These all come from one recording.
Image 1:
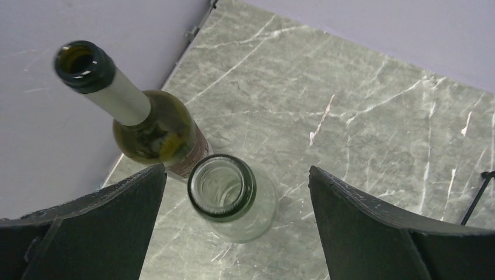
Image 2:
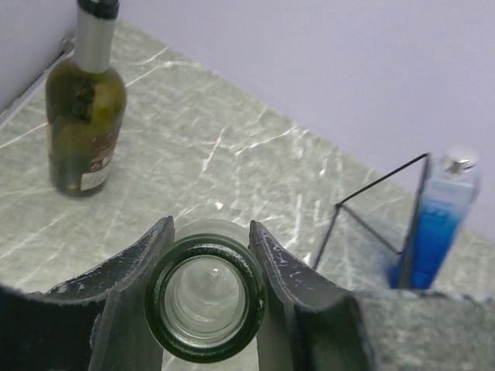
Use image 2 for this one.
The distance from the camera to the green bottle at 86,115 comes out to 30 cm.
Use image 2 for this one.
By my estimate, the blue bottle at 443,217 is 48 cm from the camera.
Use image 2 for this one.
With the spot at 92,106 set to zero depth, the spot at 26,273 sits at 8 cm.
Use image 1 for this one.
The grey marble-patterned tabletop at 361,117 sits 43 cm from the camera.
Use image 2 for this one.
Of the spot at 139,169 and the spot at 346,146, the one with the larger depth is the spot at 346,146.
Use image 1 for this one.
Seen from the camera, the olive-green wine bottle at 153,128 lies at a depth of 21 cm.
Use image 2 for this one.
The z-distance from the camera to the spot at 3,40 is 40 cm.
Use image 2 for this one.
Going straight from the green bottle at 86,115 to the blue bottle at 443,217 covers 48 cm.
